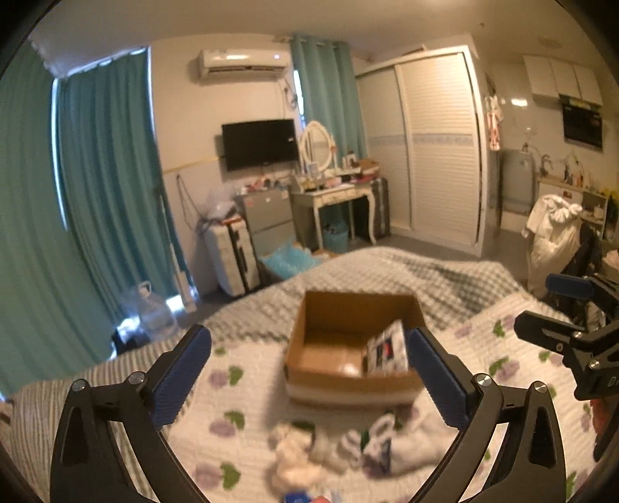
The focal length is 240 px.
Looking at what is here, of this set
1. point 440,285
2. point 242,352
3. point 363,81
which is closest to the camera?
point 242,352

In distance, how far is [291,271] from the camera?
156.9cm

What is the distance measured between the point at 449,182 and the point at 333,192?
116.6cm

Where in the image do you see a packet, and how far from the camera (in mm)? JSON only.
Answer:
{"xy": [387, 350], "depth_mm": 354}

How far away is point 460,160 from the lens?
1.743 m

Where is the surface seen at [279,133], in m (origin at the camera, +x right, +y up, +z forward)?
(-0.256, 1.183, 1.998)

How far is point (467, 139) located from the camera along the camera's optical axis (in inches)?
62.31

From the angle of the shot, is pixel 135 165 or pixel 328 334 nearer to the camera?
pixel 328 334

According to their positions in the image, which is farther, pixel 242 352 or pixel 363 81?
pixel 363 81

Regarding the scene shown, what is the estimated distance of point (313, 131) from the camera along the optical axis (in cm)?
217.1

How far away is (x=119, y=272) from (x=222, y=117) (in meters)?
1.600

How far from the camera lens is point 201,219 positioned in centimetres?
188.5

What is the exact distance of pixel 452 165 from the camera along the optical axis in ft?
6.015

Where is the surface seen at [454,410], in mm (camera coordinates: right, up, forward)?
(53, -54, 61)

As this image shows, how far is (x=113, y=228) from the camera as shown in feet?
4.819

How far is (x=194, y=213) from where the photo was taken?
1844 mm

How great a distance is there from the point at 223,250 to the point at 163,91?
4.974 ft

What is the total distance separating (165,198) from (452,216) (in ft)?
8.705
